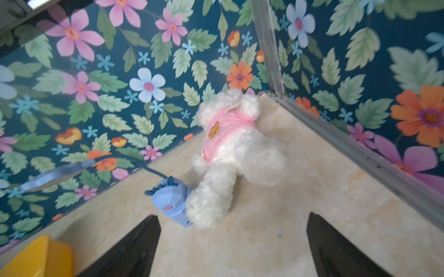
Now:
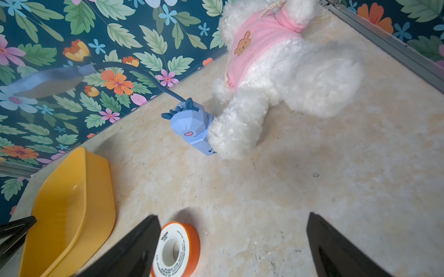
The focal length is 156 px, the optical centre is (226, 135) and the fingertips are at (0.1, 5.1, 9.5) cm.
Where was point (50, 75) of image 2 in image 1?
[60, 172]
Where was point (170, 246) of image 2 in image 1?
out of view
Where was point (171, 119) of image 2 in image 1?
[152, 195]
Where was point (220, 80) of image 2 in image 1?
[198, 155]
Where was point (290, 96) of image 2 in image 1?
[245, 172]
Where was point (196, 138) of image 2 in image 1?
[175, 211]
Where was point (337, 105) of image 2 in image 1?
[274, 179]
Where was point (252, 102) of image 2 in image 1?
[222, 176]
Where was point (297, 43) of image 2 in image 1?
[249, 132]
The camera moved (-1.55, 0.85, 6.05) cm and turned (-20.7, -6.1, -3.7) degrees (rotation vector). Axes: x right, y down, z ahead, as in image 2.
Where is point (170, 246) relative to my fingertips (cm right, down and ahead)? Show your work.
In image 1: out of view, so can't triangulate
Estimated depth ≈ 24.0 cm
Right of the camera ≈ -8.7 cm
Down from the camera ≈ 16.1 cm
From the fingertips = (right, down, depth) - fingertips = (-8.7, 16.1, 24.0) - (0.1, 5.1, 9.5) = (-8.8, 11.0, 14.5) cm
Between the fingers? no
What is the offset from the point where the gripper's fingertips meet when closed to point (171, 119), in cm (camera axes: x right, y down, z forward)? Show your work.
In image 1: (152, 195)
Lens distortion: small, but non-square pixels can throw off triangulation
Estimated depth ≈ 23.2 cm
Right of the camera ≈ -8.3 cm
Down from the camera ≈ -2.2 cm
From the fingertips = (right, down, depth) - fingertips = (-8.3, -2.2, 23.2) - (0.1, 5.1, 9.5) = (-8.4, -7.3, 13.7) cm
Between the fingers? no
